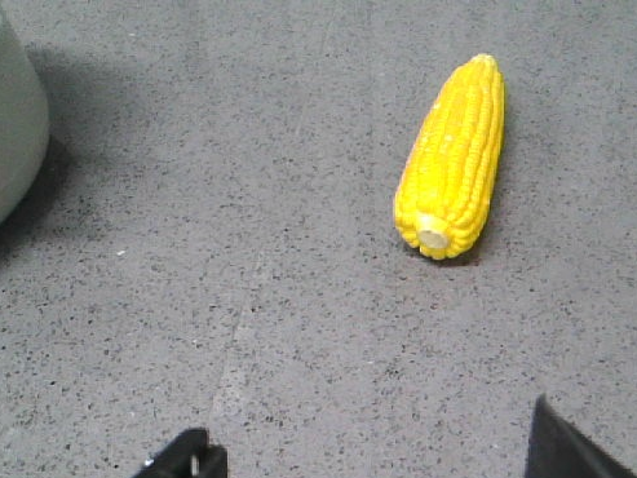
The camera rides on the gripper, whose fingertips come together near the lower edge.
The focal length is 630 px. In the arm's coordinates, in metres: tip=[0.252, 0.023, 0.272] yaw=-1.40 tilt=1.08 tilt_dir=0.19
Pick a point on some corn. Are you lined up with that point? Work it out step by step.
Corn: pixel (446, 186)
Going straight down, the gripper lands: below the picture
Offset right in the picture ≈ 0.037 m
Offset up in the picture ≈ 0.213 m
Picture right, in the arm's axes = (cos(yaw), sin(yaw)) = (cos(-1.40), sin(-1.40)) = (0.170, -0.985)
Picture up, in the arm's axes = (-sin(yaw), cos(yaw)) = (0.985, 0.170)
Move = offset right × picture right + offset up × picture up = 0.037 × (0.170, -0.985) + 0.213 × (0.985, 0.170) = (0.216, 0.000) m
Goal = tip + move = (0.252, 0.023) + (0.216, 0.000) = (0.468, 0.023) m
Length of the move = √(0.216² + 0.000²) = 0.216 m
Lined up (within 0.02 m)? 0.216 ≥ 0.02, so no
